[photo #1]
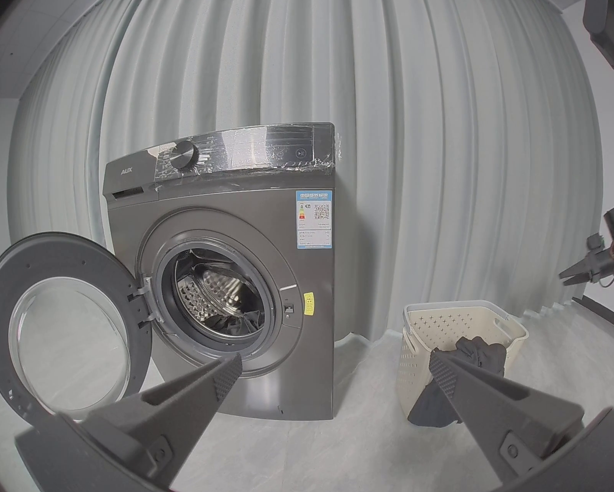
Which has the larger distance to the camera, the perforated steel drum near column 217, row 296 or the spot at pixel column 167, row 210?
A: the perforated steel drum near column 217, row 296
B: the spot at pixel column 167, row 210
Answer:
A: the perforated steel drum near column 217, row 296
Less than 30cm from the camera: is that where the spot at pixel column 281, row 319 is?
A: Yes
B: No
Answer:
B: No
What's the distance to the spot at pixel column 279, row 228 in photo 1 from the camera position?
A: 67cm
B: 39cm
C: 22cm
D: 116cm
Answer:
B: 39cm
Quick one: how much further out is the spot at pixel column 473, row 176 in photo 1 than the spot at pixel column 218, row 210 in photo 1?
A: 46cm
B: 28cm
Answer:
B: 28cm
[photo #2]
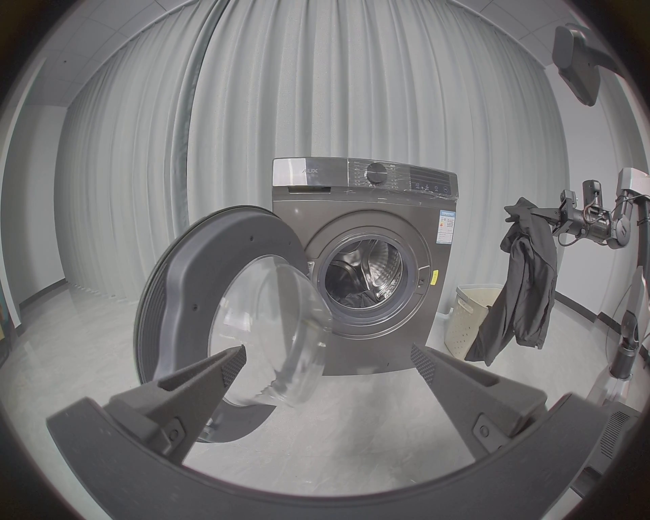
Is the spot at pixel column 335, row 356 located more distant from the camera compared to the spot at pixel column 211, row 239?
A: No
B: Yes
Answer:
B: Yes
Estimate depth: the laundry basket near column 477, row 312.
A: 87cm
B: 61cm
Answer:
B: 61cm
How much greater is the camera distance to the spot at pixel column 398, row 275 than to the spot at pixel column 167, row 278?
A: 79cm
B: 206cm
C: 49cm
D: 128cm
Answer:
C: 49cm
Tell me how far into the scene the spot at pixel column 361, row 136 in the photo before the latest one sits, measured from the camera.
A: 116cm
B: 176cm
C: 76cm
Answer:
C: 76cm
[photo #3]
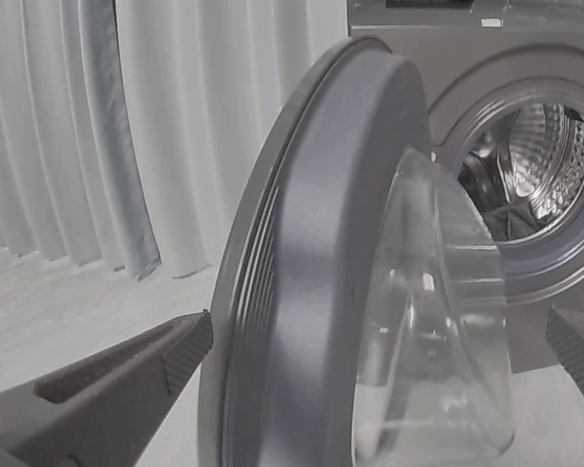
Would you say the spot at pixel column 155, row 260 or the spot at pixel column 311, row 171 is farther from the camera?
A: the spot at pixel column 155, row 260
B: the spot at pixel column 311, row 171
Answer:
A: the spot at pixel column 155, row 260
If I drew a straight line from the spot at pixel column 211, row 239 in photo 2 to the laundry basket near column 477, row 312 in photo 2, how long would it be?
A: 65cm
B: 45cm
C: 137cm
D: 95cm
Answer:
D: 95cm
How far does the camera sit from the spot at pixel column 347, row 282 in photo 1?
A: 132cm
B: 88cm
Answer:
B: 88cm
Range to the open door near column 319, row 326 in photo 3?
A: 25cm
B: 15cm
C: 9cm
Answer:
B: 15cm
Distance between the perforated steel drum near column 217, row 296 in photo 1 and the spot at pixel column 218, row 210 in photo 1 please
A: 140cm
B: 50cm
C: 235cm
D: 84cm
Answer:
B: 50cm
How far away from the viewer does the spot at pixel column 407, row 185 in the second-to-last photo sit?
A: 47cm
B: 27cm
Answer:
A: 47cm
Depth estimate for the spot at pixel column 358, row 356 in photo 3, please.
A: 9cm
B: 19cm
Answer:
B: 19cm
